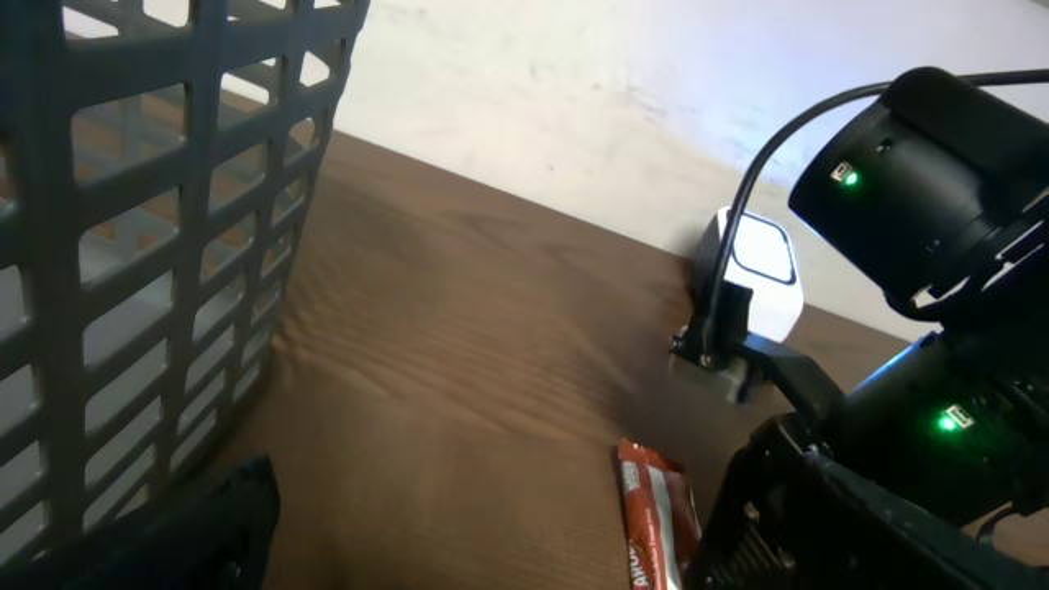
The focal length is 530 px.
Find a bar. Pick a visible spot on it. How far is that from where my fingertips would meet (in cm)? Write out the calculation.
Where the fingertips would meet: at (523, 483), depth ≈ 9.5 cm
Bar: at (658, 517), depth ≈ 28.8 cm
Forward = object depth - fingertip depth = 28.8 - 9.5 = 19.3 cm
Right of the fingertips ≈ 7.1 cm
Down from the fingertips ≈ 8.7 cm
Straight-line distance = √(forward² + right² + down²) = √(19.3² + 7.1² + 8.7²) = 22.3 cm
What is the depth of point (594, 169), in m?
0.58
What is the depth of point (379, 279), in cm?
39.6
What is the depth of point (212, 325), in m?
0.17
